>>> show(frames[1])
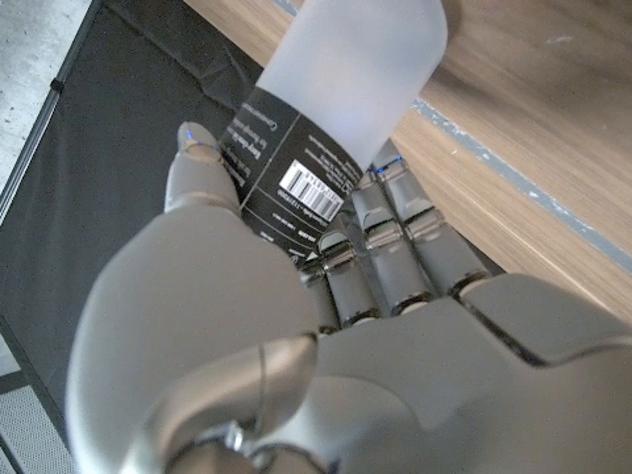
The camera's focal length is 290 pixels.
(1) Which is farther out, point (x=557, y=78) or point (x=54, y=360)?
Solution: Point (x=54, y=360).
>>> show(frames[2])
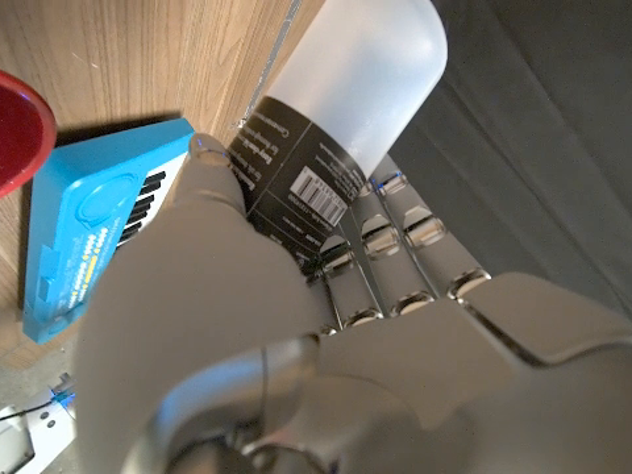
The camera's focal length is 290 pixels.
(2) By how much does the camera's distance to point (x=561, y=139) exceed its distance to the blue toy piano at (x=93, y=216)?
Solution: 16.2 centimeters.
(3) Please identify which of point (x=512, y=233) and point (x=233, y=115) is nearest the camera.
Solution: Point (x=233, y=115).
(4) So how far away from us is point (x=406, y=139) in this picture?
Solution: 66.3 centimeters.
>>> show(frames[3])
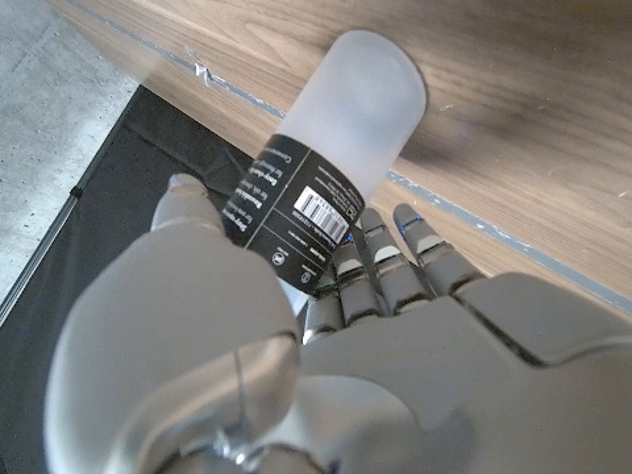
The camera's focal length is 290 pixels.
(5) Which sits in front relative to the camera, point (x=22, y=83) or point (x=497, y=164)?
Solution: Point (x=497, y=164).
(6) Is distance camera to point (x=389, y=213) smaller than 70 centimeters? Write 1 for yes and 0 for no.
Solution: 1
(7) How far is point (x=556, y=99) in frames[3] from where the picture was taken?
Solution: 11.0 centimeters.
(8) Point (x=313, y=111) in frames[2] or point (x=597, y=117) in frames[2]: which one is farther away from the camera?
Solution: Point (x=597, y=117) in frames[2].
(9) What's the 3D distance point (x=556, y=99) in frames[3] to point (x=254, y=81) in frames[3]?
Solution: 24.8 centimeters.
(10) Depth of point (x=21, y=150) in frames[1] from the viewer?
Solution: 82.6 centimeters.
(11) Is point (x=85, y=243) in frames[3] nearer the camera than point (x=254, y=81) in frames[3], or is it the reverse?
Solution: Point (x=254, y=81) in frames[3].
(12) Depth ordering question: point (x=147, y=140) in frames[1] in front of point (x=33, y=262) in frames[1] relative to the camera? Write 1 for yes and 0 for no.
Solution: 1
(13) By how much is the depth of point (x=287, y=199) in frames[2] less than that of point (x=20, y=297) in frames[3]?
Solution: 72.4 centimeters.
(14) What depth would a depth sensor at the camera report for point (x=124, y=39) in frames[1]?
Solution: 70.5 centimeters.
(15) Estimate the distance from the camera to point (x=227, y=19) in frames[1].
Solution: 43.8 centimeters.
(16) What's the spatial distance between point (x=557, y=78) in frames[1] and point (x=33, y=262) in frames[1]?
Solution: 104.0 centimeters.
